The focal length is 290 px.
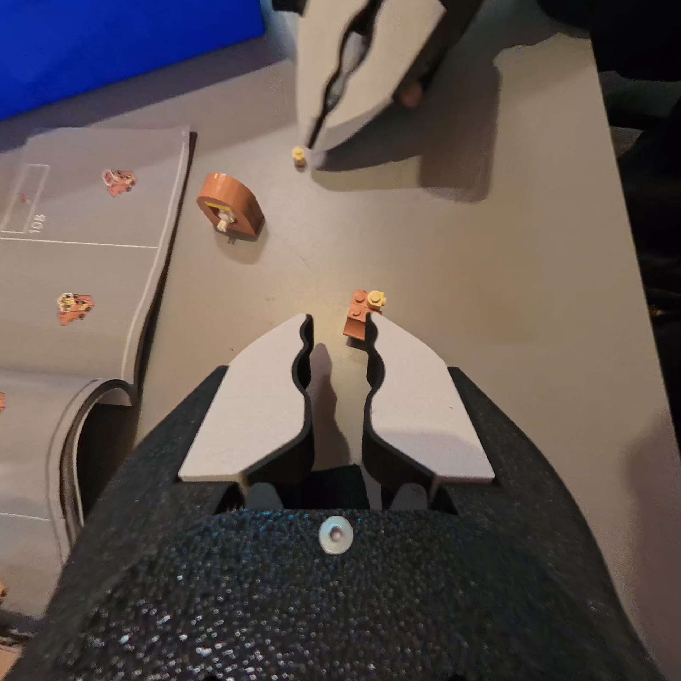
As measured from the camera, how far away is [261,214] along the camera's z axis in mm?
188

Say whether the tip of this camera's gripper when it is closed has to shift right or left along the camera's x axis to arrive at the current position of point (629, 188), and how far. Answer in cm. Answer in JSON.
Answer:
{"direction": "right", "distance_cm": 21.5}

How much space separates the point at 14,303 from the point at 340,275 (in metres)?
0.207

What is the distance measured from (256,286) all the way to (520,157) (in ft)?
0.649

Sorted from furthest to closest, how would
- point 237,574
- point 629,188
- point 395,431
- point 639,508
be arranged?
point 629,188 → point 639,508 → point 395,431 → point 237,574

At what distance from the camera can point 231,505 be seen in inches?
2.45

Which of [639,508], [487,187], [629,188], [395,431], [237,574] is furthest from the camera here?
[629,188]

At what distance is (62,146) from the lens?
0.691 ft

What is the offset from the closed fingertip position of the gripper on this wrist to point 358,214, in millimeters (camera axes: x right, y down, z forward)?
(12, -73, 48)

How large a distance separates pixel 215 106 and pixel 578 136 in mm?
260

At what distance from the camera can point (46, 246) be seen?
7.55 inches

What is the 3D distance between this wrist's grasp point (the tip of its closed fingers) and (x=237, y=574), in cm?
11.0

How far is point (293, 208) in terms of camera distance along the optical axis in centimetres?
19.4

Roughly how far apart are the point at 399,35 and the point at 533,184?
0.119m

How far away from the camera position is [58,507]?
13.1cm

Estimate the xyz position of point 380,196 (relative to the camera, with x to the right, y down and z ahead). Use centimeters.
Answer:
(2.7, -9.7, 19.3)

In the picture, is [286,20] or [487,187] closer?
[487,187]

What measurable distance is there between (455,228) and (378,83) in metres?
0.092

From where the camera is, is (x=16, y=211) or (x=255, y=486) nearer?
(x=255, y=486)

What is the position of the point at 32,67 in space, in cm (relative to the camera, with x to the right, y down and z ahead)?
(-21.3, -18.9, 19.8)

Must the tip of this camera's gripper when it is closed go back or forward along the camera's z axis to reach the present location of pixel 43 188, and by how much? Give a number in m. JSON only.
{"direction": "forward", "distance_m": 0.061}

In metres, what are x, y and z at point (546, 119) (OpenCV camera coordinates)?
(0.144, -0.154, 0.199)

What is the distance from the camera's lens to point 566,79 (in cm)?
20.6

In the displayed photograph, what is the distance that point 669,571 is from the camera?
140mm

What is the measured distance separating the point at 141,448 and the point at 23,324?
0.615 feet

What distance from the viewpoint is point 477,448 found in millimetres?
68
